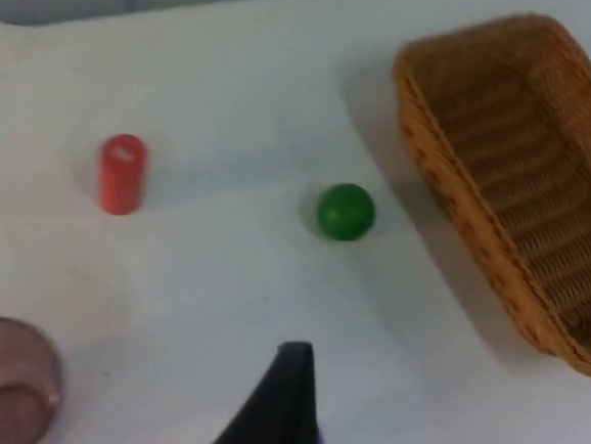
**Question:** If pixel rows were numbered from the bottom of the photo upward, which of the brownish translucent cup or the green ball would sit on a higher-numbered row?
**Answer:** the green ball

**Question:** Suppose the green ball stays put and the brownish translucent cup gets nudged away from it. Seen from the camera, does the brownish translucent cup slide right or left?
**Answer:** left

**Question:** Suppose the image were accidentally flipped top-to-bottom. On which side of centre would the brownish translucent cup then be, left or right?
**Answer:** left

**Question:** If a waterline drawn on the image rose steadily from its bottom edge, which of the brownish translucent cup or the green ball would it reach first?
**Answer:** the brownish translucent cup

